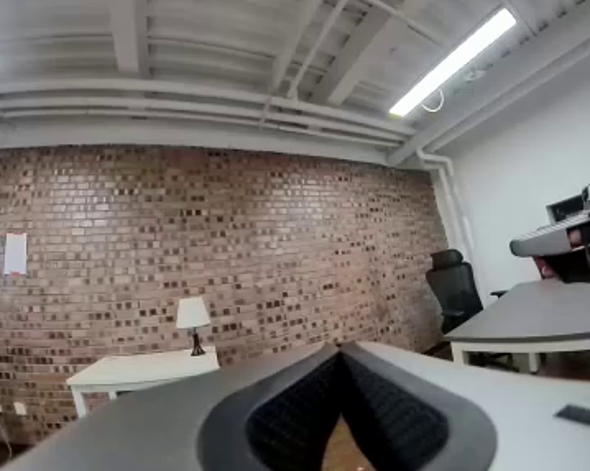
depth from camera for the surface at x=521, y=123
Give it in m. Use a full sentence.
The distance from the camera to the surface at x=521, y=123 is 1.8 m.
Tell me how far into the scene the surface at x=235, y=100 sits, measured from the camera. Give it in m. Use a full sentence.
The estimated depth of the surface at x=235, y=100 from the camera is 2.0 m.
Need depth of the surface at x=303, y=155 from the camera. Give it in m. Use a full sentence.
The distance from the camera to the surface at x=303, y=155 is 2.4 m.
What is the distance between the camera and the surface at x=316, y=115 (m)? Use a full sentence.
From the viewpoint of this photo, the surface at x=316, y=115 is 2.1 m away.
